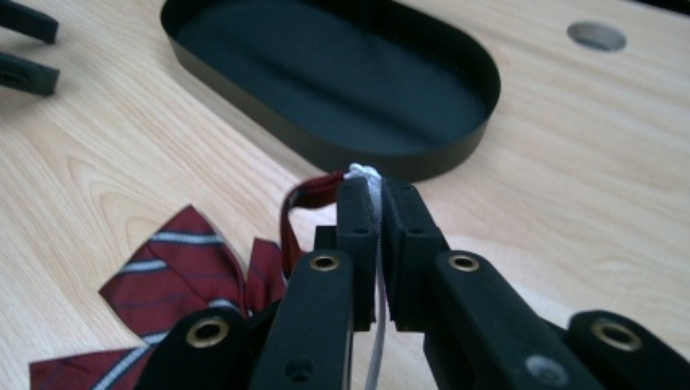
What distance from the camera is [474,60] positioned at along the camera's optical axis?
0.26m

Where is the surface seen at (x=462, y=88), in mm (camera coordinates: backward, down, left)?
(-270, -81, -91)

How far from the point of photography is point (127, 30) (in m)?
0.33

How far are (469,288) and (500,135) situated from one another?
21.0 centimetres

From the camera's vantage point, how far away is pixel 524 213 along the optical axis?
208 mm

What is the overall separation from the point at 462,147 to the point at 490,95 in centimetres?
6.2

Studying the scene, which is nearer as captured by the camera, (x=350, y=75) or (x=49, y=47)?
(x=350, y=75)

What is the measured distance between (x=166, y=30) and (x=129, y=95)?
0.07 metres

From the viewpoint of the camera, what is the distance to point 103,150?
0.24m

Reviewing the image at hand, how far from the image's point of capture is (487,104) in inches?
9.88

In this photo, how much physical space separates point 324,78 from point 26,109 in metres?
0.23

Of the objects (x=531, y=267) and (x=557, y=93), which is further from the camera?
(x=557, y=93)

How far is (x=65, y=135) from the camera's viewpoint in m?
0.25

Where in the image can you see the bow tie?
[176, 268]

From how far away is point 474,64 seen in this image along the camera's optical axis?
10.37 inches

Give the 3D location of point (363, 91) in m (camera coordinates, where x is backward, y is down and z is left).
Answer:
(-0.271, -0.079, -0.015)

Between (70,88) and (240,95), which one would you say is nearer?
(240,95)

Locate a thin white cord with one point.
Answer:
(379,296)

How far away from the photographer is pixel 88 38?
1.064ft
